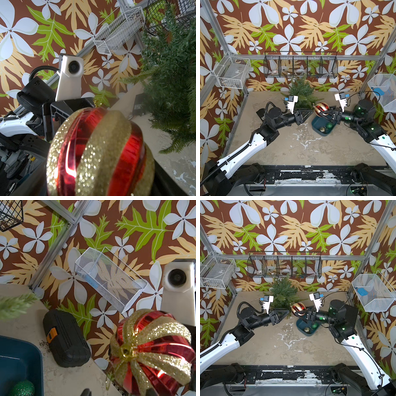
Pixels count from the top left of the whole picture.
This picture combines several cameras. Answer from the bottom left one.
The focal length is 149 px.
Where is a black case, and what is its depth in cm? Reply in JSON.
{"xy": [65, 338], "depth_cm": 58.3}
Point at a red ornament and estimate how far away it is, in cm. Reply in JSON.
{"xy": [152, 352], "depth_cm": 10.6}
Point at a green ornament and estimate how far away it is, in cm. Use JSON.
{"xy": [21, 393], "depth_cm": 36.0}
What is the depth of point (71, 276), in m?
0.765
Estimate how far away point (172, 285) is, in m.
0.188
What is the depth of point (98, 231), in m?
0.694
